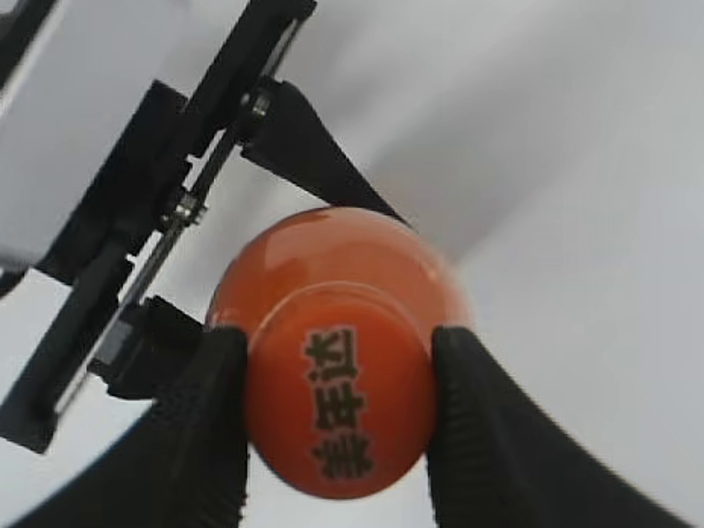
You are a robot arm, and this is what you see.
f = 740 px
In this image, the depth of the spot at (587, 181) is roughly 339 mm.
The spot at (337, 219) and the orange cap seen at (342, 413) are 61 mm apart.
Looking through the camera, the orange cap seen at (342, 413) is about 105 mm away.
